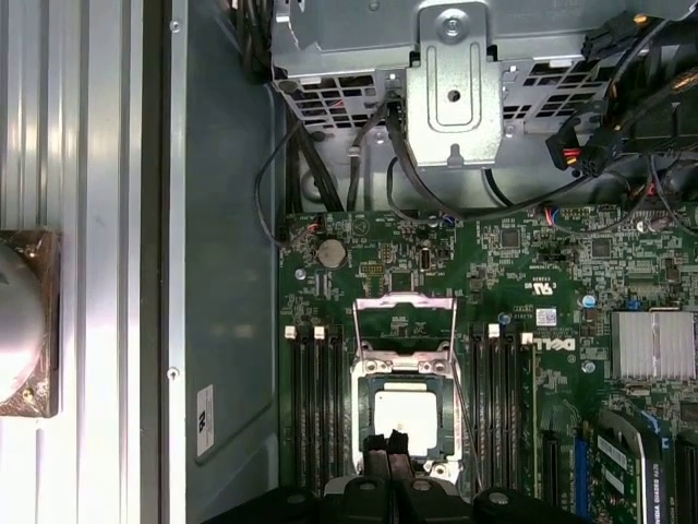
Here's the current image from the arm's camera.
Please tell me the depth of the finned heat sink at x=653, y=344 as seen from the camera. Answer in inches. Somewhere near 10.6 in.
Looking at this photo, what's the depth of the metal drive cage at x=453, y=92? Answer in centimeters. That's 22.2 cm.
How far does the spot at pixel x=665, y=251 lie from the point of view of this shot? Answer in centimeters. Approximately 27.9 cm.
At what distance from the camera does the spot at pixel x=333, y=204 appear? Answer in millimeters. About 323 mm from the camera.
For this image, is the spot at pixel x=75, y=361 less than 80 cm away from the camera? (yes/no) Yes
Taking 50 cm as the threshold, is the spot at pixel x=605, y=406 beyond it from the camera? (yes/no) No
